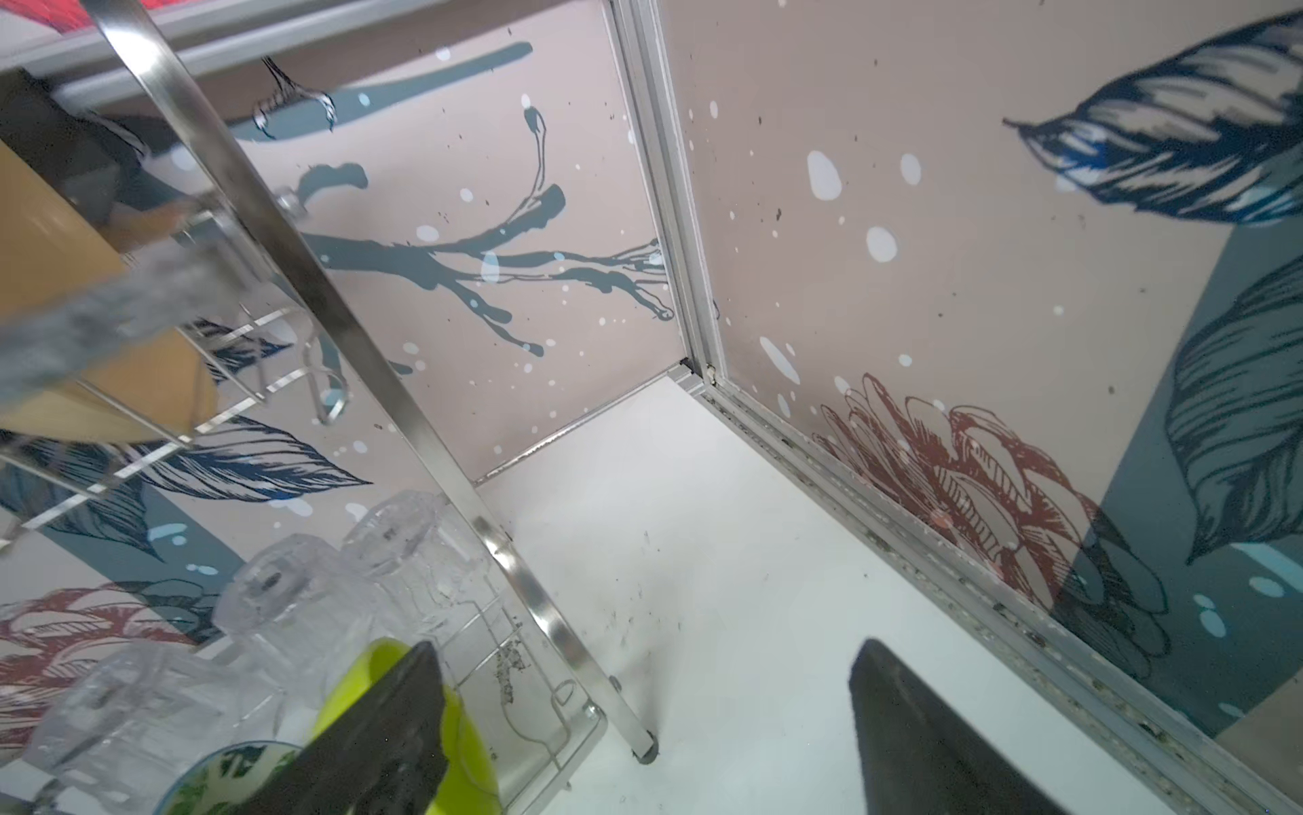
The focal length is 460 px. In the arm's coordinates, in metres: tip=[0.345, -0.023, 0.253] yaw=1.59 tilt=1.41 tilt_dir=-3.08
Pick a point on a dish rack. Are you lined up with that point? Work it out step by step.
Dish rack: at (540, 694)
Spot straight below the gripper: below the image
Error right in the image ~ -0.143 m
Error up in the image ~ 0.110 m
Image right, in the arm's axes = (cos(yaw), sin(yaw)) = (cos(1.59), sin(1.59)) = (-0.019, 1.000)
Image up, in the arm's axes = (-sin(yaw), cos(yaw)) = (-1.000, -0.019)
Move = error right * image right + error up * image up = -0.143 * (-0.019, 1.000) + 0.110 * (-1.000, -0.019) = (-0.107, -0.145) m
Target = tip + move = (0.345, -0.023) + (-0.107, -0.145) = (0.238, -0.168) m
Length of the move = sqrt((-0.107)**2 + (-0.145)**2) = 0.180 m
Lined up (within 0.02 m)? 0.180 >= 0.02, so no
